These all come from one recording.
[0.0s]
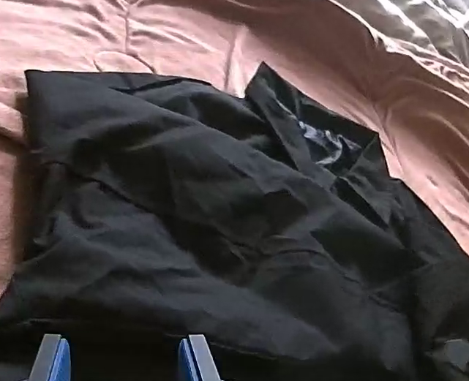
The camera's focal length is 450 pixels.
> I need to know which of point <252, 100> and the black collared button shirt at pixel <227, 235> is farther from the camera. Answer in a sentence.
Of the pair point <252, 100> and the black collared button shirt at pixel <227, 235>, the one farther out is point <252, 100>.
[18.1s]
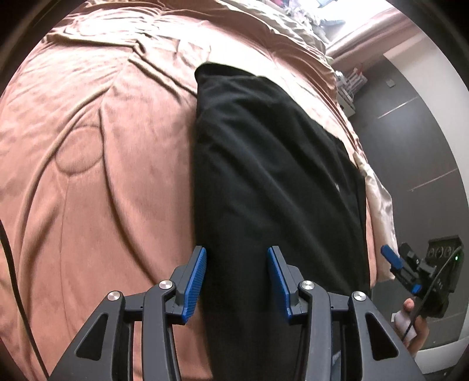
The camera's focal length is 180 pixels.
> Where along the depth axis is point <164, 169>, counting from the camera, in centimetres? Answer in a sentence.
In this image, the depth of point <164, 169> is roughly 15.6 centimetres.
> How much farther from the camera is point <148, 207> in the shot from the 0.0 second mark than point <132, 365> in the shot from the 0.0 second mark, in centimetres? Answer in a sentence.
Along the optical axis, point <148, 207> in the shot from the 0.0 second mark lies beyond point <132, 365> in the shot from the 0.0 second mark by 7.0 centimetres.
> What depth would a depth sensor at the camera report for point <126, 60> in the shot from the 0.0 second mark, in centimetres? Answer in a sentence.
The distance from the camera to point <126, 60> in the shot from the 0.0 second mark is 37.0 centimetres.
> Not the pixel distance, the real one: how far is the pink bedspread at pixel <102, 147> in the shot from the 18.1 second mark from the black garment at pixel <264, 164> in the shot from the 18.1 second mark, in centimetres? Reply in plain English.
Straight-line distance, the pink bedspread at pixel <102, 147> in the shot from the 18.1 second mark to the black garment at pixel <264, 164> in the shot from the 18.1 second mark: 15.1 centimetres.
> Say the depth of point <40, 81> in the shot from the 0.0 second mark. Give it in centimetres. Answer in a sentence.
Looking through the camera, point <40, 81> in the shot from the 0.0 second mark is about 26.8 centimetres away.
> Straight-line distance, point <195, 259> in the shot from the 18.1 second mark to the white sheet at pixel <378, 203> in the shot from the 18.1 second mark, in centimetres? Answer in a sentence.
The distance from point <195, 259> in the shot from the 18.1 second mark to the white sheet at pixel <378, 203> in the shot from the 18.1 second mark is 55.3 centimetres.
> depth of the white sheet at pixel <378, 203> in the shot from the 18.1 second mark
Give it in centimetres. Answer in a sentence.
The estimated depth of the white sheet at pixel <378, 203> in the shot from the 18.1 second mark from the camera is 41.5 centimetres.
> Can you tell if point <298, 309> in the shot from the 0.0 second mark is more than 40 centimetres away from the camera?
No.
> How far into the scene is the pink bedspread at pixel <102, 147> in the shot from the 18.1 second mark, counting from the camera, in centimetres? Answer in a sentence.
From the look of it, the pink bedspread at pixel <102, 147> in the shot from the 18.1 second mark is 12.7 centimetres from the camera.
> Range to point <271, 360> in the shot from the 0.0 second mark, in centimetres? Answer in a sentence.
Seen from the camera, point <271, 360> in the shot from the 0.0 second mark lies at a depth of 22.7 centimetres.
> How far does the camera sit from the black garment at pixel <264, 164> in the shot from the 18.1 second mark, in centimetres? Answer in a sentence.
The camera sees the black garment at pixel <264, 164> in the shot from the 18.1 second mark at a depth of 15.8 centimetres.
